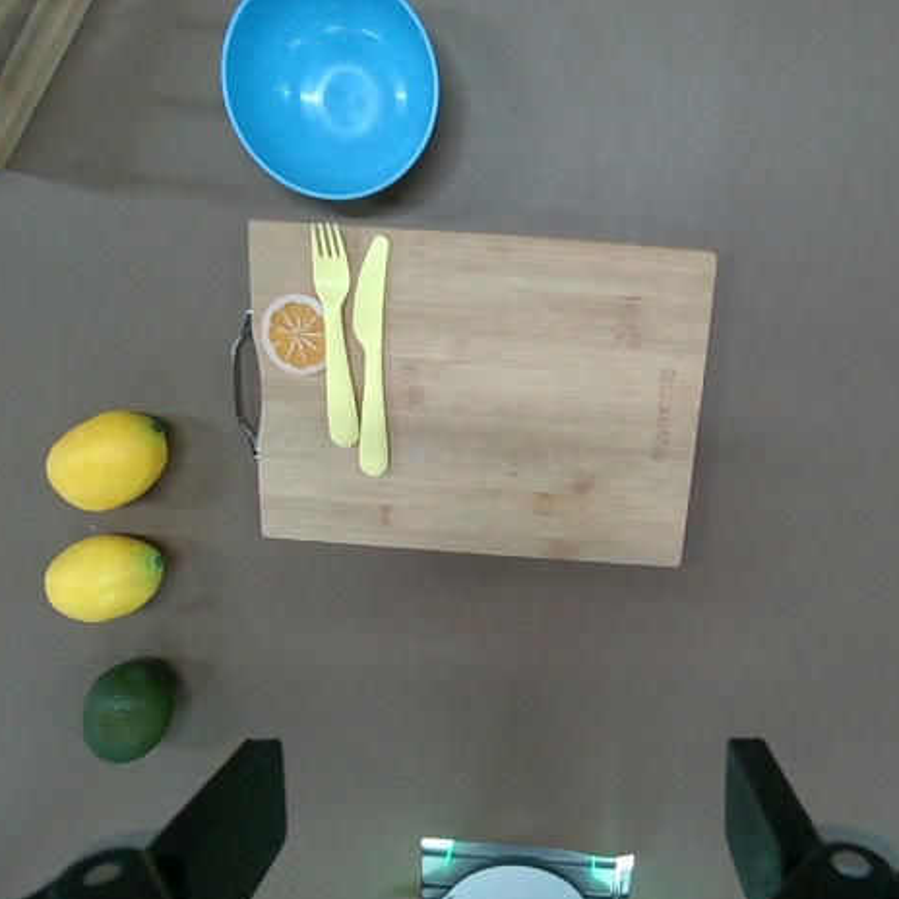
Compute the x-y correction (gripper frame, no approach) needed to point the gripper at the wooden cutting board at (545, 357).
right 0.3 centimeters, then up 11.1 centimeters
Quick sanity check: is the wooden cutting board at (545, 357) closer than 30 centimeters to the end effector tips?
no
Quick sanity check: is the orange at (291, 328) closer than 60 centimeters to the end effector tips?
yes
